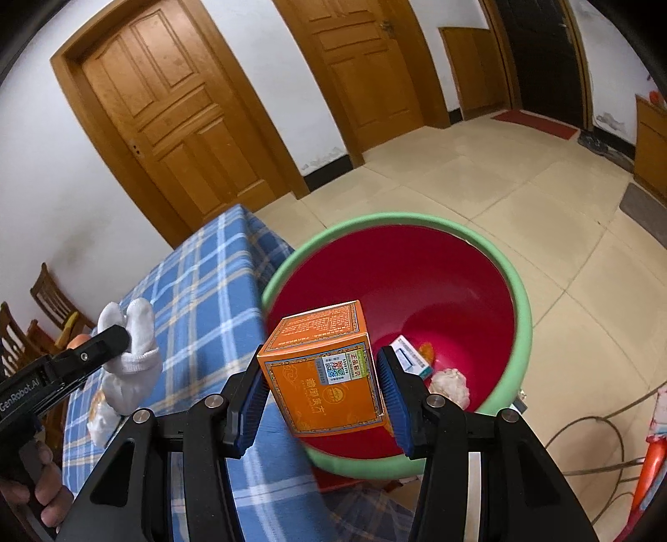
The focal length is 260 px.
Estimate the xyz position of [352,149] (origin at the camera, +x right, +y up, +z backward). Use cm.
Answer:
(16.8, 91.8, -156.0)

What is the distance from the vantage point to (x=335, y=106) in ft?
4.38

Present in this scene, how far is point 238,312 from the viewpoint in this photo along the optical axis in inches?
9.03

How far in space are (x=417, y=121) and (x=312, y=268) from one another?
7.086 feet

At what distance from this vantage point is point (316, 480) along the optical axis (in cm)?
12.4

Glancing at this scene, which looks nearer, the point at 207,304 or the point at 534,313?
the point at 207,304

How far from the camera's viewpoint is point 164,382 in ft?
0.69

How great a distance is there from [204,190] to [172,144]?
0.42 metres

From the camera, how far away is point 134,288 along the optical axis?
419 mm

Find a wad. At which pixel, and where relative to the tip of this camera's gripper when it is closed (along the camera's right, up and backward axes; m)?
(450, 386), offset (0.167, -0.102, -0.176)

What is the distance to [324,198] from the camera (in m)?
1.52

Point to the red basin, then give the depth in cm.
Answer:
[517, 300], 13.9 cm

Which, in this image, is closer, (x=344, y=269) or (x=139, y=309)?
(x=139, y=309)

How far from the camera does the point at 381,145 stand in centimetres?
178.5

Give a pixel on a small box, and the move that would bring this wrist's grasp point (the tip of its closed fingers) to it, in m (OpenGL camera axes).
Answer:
(411, 357), offset (0.124, -0.071, -0.233)

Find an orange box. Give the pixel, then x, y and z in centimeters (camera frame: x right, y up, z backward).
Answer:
[329,375], at (0.1, -3.4, -9.2)

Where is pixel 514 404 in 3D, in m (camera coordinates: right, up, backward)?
(0.270, -0.172, -0.271)

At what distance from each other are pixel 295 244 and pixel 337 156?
721mm

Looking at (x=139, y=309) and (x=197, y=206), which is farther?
(x=197, y=206)

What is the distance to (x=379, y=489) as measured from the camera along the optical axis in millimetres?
257

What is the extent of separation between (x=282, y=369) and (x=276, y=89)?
1.60 metres
